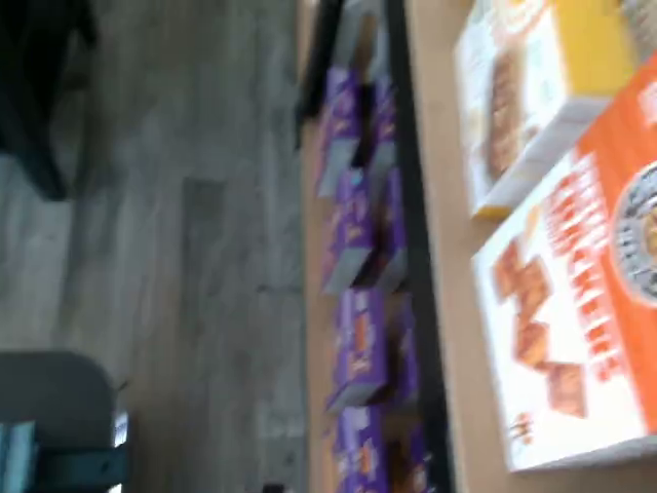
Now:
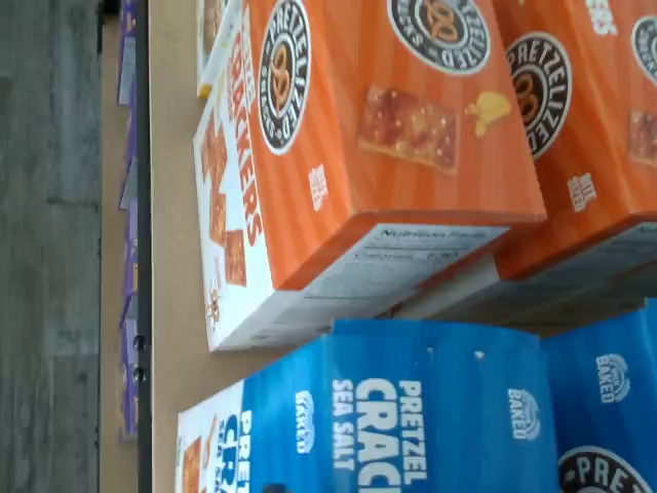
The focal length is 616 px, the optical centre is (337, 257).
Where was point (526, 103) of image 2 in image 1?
out of view
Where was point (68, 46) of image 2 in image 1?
[270, 149]
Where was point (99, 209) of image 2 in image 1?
[302, 293]
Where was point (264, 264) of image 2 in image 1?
[628, 407]
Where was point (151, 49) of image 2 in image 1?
[426, 177]
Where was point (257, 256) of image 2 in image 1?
[611, 394]
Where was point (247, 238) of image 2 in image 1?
[593, 375]
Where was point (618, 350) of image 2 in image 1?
out of view
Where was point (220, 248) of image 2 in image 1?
[536, 374]
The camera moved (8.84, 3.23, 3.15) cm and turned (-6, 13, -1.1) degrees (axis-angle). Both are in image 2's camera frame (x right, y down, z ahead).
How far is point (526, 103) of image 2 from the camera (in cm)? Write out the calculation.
Same point in image 1: out of view, so can't triangulate
Estimated depth ≈ 27.3 cm
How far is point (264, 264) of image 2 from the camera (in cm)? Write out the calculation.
Same point in image 1: (628, 407)
Lens distortion: small
Corrected for the turn = (628, 407) rotated by (6, -13, 1.1) degrees = (465, 335)
Parallax in x = 465 − 264 = 201 px
Pixels from centre = 465 − 337 = 128 px
Depth = (focal length × move right − pixels from centre × move ahead) / parallax = (616 × 8.84 − 128 × 3.15) / 201 = (5445.44 − 403.2) / 201 = 5042.24 / 201 = 25.1 cm
